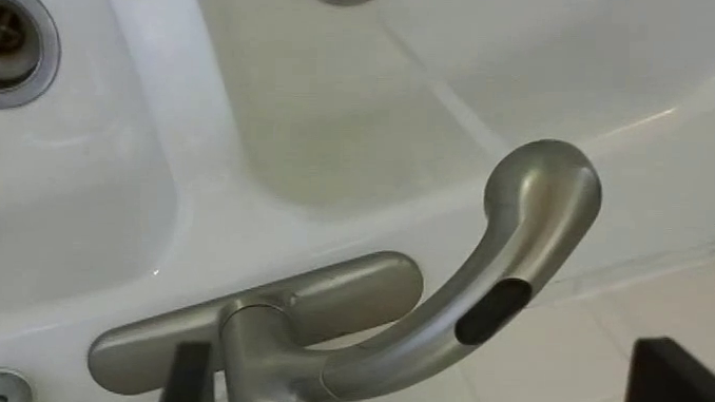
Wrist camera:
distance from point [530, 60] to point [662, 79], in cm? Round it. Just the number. 13
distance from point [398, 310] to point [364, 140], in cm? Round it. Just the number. 15
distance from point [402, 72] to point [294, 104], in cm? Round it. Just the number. 10
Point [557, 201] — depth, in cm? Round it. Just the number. 36
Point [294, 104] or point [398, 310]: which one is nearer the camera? point [398, 310]
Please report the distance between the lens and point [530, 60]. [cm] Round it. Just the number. 71
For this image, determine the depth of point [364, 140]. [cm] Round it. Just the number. 66
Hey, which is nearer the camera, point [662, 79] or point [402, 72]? point [662, 79]
